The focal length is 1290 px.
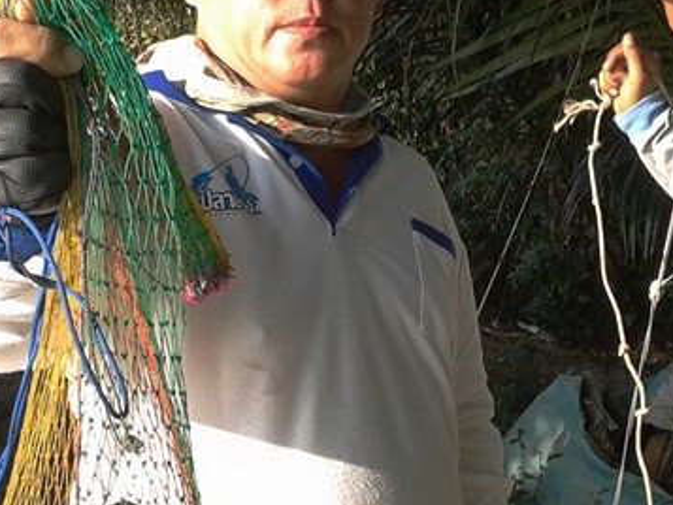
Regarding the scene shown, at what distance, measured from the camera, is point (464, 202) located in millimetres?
6742

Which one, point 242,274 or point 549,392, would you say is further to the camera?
point 549,392

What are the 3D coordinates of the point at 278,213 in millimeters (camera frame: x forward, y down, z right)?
(1483, -43, -67)

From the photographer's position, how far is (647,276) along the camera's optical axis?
5.93 m

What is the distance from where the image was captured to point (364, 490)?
147 cm

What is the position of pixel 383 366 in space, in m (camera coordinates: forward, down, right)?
(1.52, 0.13, 0.06)

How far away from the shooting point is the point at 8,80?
114cm

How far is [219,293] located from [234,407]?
13 cm

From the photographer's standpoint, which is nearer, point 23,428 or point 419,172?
point 23,428

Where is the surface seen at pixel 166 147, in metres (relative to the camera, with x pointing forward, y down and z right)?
(1.29, -0.10, -0.17)

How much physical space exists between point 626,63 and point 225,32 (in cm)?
129

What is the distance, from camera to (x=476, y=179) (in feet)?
21.4

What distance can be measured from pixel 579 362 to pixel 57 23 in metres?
5.56

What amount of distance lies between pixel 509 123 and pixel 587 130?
787 millimetres

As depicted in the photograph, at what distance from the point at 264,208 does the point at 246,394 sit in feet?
0.70

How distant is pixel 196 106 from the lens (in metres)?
1.53

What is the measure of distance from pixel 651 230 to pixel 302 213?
136 inches

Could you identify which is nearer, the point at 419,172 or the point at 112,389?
the point at 112,389

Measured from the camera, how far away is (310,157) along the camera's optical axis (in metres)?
1.55

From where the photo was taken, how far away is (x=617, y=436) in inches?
177

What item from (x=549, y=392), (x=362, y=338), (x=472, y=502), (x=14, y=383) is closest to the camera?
(x=362, y=338)

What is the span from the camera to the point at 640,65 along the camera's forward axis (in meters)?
2.60

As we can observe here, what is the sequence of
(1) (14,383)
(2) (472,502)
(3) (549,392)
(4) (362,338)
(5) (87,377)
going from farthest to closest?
(1) (14,383) → (3) (549,392) → (2) (472,502) → (4) (362,338) → (5) (87,377)
